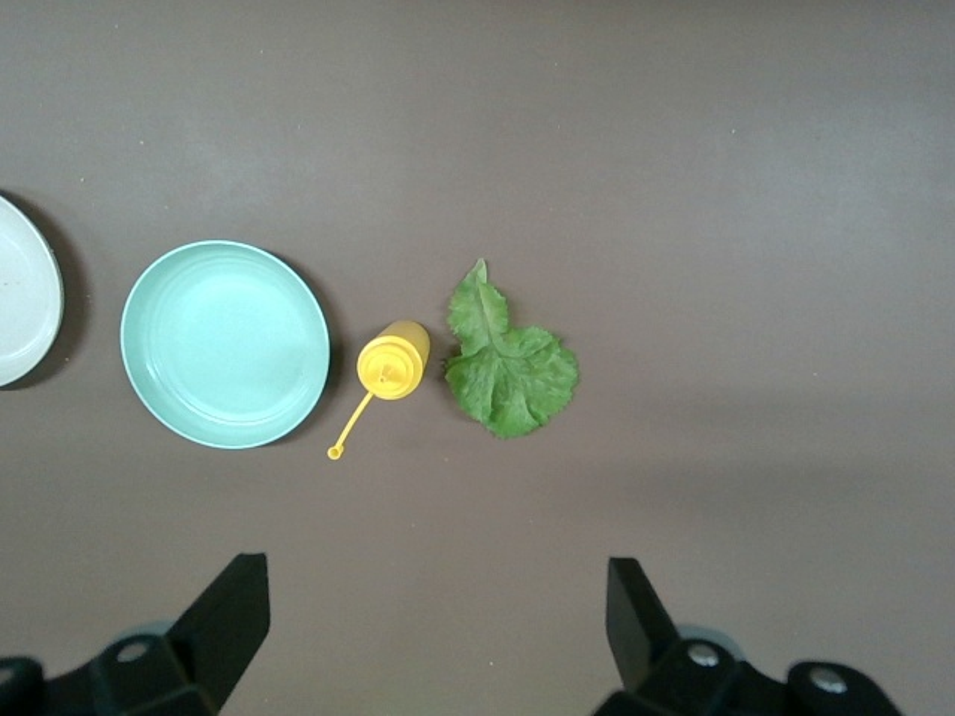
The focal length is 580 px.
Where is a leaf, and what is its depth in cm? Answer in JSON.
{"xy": [512, 379], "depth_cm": 55.4}
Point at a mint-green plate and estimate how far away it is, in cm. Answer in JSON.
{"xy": [224, 334], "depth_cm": 55.9}
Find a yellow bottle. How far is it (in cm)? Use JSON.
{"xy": [393, 361], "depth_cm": 41.0}
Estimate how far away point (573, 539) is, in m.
0.592
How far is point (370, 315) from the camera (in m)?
0.558
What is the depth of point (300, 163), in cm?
53.4
